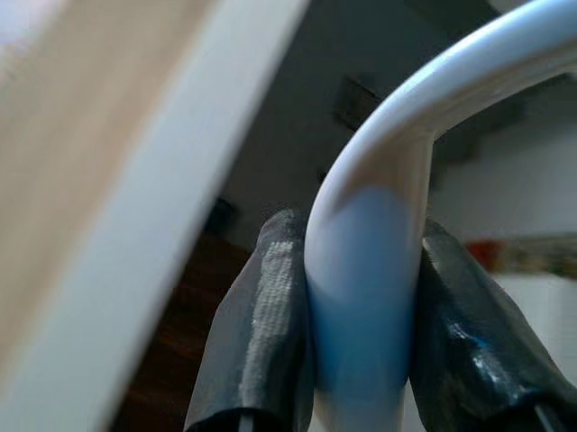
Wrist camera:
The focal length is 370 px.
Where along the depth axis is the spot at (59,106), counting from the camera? 35.6 inches or so.
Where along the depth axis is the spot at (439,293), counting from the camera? 2.5 inches or so.
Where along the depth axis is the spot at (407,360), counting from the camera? 2.7 inches or so.
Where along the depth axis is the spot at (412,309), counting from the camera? 2.6 inches or so.
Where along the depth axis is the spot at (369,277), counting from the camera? 2.4 inches or so.
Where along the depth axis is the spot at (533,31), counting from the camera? 2.6 inches or so.
